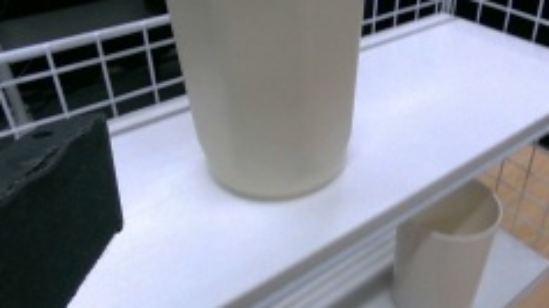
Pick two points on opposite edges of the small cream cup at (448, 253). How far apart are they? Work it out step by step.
Actual size ≈ 6.4 cm
Edges: (397, 236), (485, 266)
Size in the image = sqrt((485 - 397)^2 + (266 - 236)^2) = 93 px
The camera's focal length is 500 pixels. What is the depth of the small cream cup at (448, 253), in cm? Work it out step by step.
Distance from the camera = focal length * actual size / size in the image = 500 * 6.4 / 93 = 34.4 cm
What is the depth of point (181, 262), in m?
0.195
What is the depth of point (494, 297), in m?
0.411
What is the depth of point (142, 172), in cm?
24.3
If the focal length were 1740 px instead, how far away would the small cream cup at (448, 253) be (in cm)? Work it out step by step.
Distance from the camera = focal length * actual size / size in the image = 1740 * 6.4 / 93 = 119.7 cm
